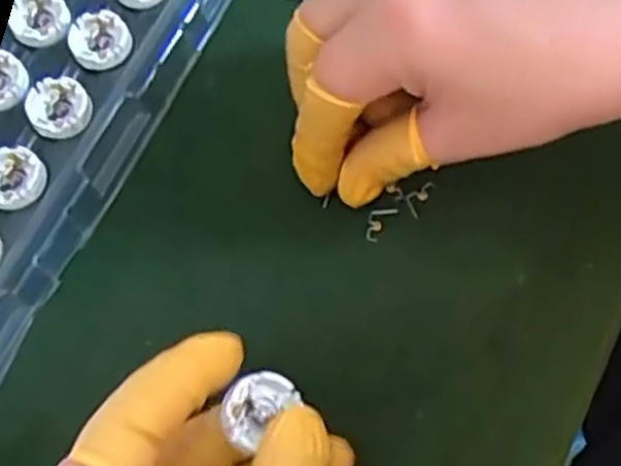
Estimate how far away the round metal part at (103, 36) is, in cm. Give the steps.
Endpoints: (66, 40), (132, 40)
True span ~ 2.5 cm
Apparent span = 132 - 66 = 66 px
Focal length ~ 780 px
Depth = focal length * true span / apparent span = 780 * 2.5 / 66 = 29.5 cm
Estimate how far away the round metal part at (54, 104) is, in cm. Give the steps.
Endpoints: (24, 108), (93, 108)
True span ~ 2.6 cm
Apparent span = 93 - 24 = 69 px
Depth = focal length * true span / apparent span = 780 * 2.6 / 69 = 29.4 cm
